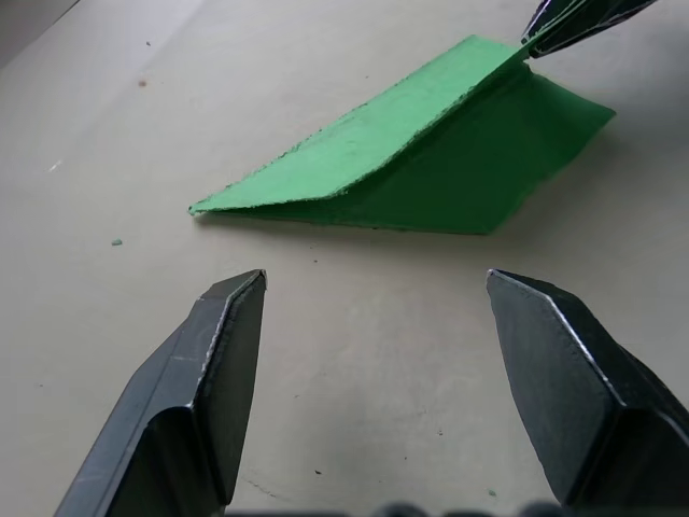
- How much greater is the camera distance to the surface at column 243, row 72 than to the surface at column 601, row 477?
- By about 0.123 m.
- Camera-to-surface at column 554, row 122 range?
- Its depth is about 0.166 m.
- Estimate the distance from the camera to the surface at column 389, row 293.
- It's roughly 0.135 m from the lens.
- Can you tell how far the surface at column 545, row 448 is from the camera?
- About 0.074 m from the camera.
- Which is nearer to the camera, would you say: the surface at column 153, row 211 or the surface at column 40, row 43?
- The surface at column 153, row 211, by the look of it.
